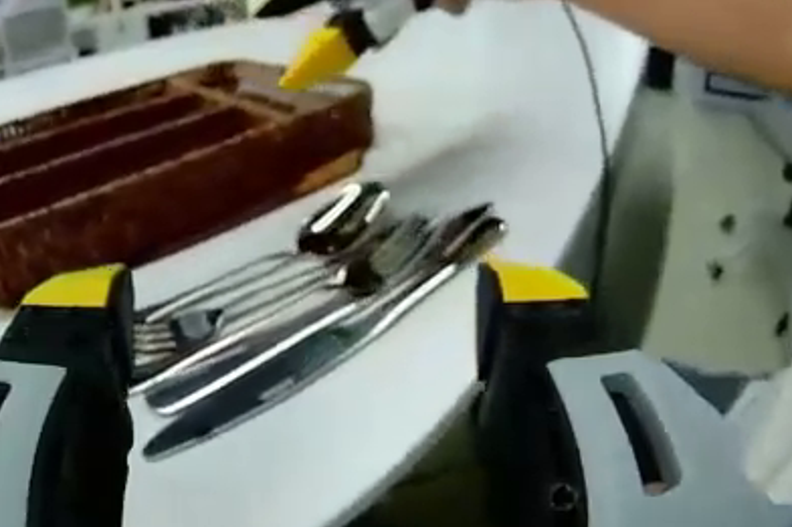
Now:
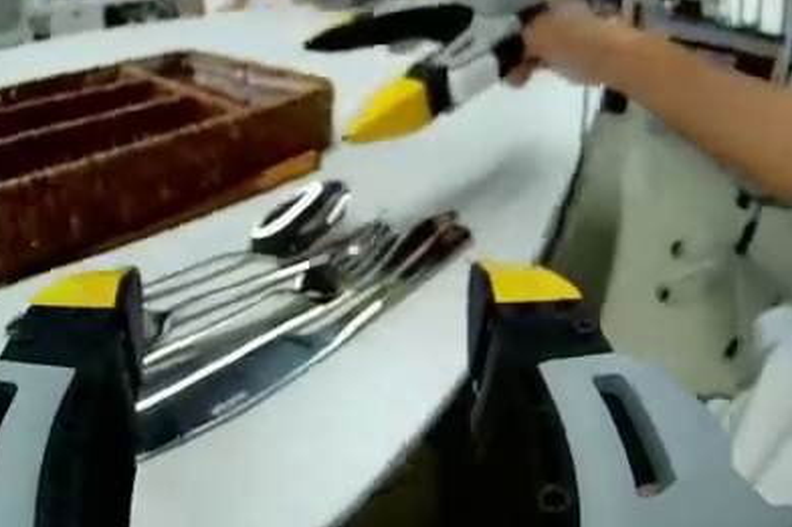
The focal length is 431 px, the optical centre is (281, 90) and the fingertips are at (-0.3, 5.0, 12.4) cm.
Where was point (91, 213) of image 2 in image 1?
[147, 223]
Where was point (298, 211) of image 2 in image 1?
[338, 211]
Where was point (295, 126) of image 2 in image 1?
[337, 128]
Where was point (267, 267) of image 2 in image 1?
[311, 265]
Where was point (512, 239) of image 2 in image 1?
[546, 228]
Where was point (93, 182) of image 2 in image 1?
[148, 195]
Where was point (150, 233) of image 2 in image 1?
[201, 239]
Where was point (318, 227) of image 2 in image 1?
[357, 226]
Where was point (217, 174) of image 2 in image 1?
[264, 180]
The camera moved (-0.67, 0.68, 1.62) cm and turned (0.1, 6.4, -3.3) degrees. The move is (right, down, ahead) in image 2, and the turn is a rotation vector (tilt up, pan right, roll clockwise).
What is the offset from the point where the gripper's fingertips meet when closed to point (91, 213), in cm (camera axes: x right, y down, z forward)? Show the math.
In image 1: (147, 223)
Lens distortion: too large to triangulate
Depth by eye ≈ 22.1 cm
Right of the camera ≈ -10.8 cm
Down from the camera ≈ 7.0 cm
From the fingertips = (right, down, depth) - fingertips = (-10.8, 7.0, 22.1) - (-0.3, 5.0, 12.4) = (-10.5, 2.0, 9.7) cm
Between the fingers? no
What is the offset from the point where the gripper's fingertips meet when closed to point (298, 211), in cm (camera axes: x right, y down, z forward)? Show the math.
In image 1: (338, 211)
Lens distortion: too large to triangulate
Depth by eye ≈ 22.7 cm
Right of the camera ≈ 0.9 cm
Down from the camera ≈ 6.6 cm
From the fingertips = (right, down, depth) - fingertips = (0.9, 6.6, 22.7) - (-0.3, 5.0, 12.4) = (1.2, 1.6, 10.3) cm
Between the fingers? no
